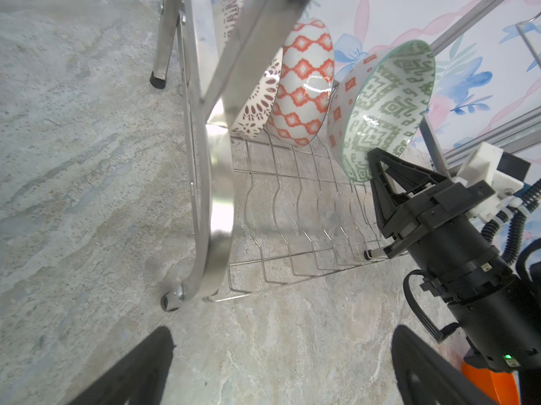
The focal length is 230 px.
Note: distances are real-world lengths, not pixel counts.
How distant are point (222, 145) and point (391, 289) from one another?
0.40 m

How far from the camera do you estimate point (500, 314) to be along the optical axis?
0.519 ft

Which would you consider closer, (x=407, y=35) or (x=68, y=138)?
(x=68, y=138)

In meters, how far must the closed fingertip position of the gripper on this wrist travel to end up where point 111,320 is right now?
0.16

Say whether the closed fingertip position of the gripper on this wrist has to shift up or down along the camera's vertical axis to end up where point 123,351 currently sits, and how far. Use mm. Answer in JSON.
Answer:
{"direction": "down", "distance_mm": 54}

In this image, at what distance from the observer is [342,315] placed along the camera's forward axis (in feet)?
1.00

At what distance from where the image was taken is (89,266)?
0.19m

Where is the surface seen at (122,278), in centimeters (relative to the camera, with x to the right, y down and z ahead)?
(-12.1, 5.9, 19.4)

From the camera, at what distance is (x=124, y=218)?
210 mm

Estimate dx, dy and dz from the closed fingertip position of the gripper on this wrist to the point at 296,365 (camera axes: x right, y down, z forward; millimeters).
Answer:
(24, 116, 153)

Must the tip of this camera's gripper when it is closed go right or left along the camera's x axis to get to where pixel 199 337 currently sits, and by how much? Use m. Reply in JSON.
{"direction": "left", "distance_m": 0.068}

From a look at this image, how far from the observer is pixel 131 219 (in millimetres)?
212

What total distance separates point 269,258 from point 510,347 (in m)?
0.22

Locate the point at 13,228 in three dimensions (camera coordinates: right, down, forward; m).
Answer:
(-0.182, 0.017, 0.171)

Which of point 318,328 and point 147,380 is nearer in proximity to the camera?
point 147,380

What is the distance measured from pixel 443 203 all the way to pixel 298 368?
215 mm

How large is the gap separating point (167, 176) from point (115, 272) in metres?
0.10

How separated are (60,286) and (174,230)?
87 millimetres

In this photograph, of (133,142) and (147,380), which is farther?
(133,142)

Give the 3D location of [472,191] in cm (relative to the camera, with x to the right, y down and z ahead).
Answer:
(16.3, -0.8, 17.4)

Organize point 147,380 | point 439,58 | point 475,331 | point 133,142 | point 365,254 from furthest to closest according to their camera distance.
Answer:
1. point 439,58
2. point 365,254
3. point 133,142
4. point 475,331
5. point 147,380

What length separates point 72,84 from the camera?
22.6 centimetres

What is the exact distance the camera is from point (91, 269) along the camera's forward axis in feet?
0.61

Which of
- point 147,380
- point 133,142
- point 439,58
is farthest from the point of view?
point 439,58

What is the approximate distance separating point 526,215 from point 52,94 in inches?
17.65

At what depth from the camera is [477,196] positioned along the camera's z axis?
0.565 ft

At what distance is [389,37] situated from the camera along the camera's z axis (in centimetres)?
43.2
